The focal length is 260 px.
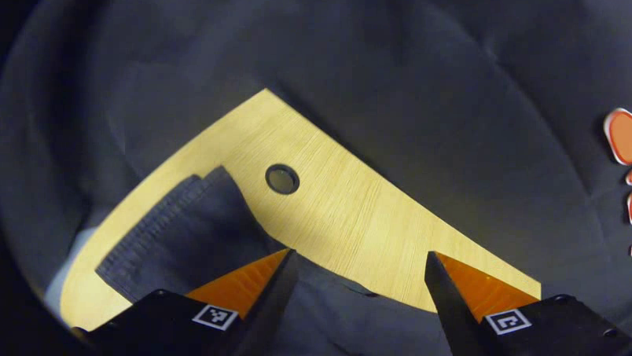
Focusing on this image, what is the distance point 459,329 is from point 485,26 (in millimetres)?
355

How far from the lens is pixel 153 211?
0.30 meters

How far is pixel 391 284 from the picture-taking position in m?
0.42

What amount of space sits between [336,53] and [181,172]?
336 millimetres

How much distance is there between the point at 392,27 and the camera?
290 mm

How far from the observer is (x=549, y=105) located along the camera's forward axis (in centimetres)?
21.5

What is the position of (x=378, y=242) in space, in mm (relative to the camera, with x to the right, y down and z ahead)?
(117, 145, 465)

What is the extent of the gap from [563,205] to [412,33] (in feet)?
1.54

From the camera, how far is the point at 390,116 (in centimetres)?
42.7

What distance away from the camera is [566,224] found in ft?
1.13

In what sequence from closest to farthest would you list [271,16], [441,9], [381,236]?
[441,9]
[271,16]
[381,236]

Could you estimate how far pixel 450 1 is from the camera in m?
0.21

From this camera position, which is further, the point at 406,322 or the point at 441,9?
the point at 406,322

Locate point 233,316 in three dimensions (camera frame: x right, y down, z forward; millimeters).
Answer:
(-36, 63, 84)

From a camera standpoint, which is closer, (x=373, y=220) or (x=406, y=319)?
(x=406, y=319)

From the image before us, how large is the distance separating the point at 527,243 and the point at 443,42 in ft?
2.00

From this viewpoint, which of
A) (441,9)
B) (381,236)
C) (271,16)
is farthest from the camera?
(381,236)

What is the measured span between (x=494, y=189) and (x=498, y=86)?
9.97 inches

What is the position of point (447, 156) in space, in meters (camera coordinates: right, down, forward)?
(0.243, -0.042, 0.420)

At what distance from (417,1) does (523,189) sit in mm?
416

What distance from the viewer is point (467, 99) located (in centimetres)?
30.7

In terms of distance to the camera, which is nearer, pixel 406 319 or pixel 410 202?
pixel 406 319

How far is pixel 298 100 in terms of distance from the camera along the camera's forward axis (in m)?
0.52
